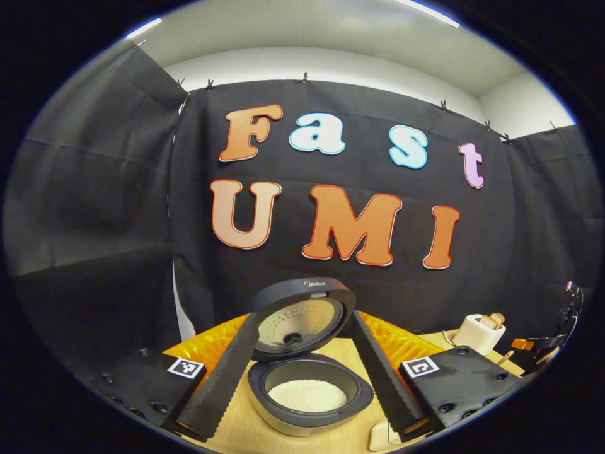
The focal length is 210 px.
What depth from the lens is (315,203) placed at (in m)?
0.743

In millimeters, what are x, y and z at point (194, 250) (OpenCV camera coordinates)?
(-498, 119, 829)

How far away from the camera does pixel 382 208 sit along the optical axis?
2.397ft

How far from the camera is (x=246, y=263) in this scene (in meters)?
0.792

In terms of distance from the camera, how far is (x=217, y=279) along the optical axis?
2.771 feet

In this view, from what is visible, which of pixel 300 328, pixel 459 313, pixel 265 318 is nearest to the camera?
pixel 265 318

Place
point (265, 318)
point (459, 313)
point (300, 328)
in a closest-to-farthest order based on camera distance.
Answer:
1. point (265, 318)
2. point (300, 328)
3. point (459, 313)

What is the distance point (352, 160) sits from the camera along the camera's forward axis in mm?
742

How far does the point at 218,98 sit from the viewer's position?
2.509 ft

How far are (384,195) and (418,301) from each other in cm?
55.0

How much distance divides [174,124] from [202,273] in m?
0.867

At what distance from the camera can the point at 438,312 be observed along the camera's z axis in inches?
28.52

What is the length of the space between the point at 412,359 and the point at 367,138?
0.860 metres

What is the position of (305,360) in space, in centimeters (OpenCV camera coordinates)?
(0.9, 33.7, 35.6)

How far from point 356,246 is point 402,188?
0.328 metres

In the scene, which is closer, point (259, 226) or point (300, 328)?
point (300, 328)

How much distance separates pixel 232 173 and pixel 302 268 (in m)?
0.522

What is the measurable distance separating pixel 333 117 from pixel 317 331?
2.868ft

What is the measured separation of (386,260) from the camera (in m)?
0.737

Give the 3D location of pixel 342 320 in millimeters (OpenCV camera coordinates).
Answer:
(85, 224, 380)

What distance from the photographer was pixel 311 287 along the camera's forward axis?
0.963 feet

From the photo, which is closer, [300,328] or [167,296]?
[300,328]
